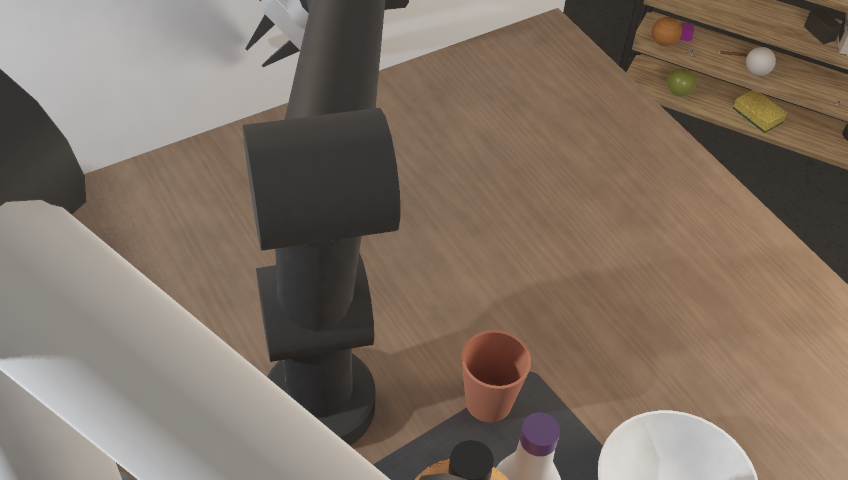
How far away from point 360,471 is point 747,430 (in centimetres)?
69.1

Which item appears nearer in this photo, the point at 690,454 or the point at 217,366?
the point at 217,366

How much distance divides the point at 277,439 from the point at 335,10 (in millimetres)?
466

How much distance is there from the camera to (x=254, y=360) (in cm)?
113.5

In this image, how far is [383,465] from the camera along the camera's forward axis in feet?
3.479

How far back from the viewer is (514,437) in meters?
1.088

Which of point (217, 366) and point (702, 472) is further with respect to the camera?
point (702, 472)

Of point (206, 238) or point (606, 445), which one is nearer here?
point (606, 445)

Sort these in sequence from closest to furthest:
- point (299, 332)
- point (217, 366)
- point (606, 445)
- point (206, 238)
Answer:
point (217, 366) < point (299, 332) < point (606, 445) < point (206, 238)

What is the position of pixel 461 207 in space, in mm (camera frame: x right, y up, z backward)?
(46, 40, -1291)

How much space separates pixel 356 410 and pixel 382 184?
1.388 ft

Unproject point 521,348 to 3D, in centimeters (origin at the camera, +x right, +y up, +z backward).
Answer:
(9.9, -11.0, -106.6)

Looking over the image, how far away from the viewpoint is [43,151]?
50.2cm

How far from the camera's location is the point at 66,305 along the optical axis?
1.595ft

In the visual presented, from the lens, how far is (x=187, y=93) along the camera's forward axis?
51.05 inches

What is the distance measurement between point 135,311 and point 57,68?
76.0 cm

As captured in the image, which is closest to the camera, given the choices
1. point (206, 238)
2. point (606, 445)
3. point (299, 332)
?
point (299, 332)

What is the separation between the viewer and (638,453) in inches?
42.14

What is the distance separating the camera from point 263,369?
112.8cm

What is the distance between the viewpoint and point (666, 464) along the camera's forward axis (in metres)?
1.071

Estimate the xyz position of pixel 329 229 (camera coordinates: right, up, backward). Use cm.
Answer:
(-6.3, 0.7, -70.4)

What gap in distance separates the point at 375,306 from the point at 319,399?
18.6 centimetres

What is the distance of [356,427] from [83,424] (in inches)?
22.36
